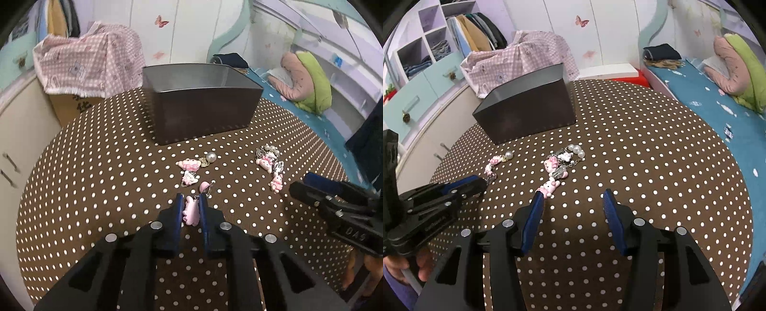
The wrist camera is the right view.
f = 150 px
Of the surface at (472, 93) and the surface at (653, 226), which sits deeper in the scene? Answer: surface at (472, 93)
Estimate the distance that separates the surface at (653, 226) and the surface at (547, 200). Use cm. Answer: 10
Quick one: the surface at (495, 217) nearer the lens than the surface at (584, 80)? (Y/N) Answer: Y
